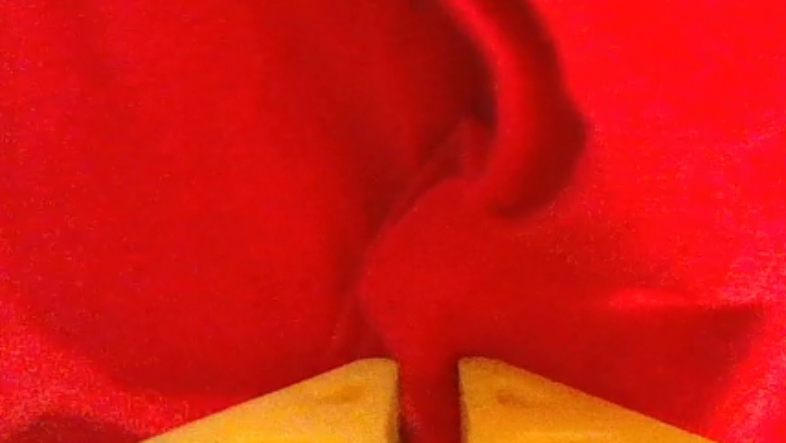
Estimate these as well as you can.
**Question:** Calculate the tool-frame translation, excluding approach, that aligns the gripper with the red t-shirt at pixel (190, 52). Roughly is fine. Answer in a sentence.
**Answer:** In the tool frame, pointing the fingers straight at the red t-shirt at pixel (190, 52) calls for a shift of 0.03 m left and 0.04 m up.

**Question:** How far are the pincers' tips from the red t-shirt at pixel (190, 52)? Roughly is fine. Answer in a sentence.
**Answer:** The separation between the fingertips and the red t-shirt at pixel (190, 52) measures 0.05 m.

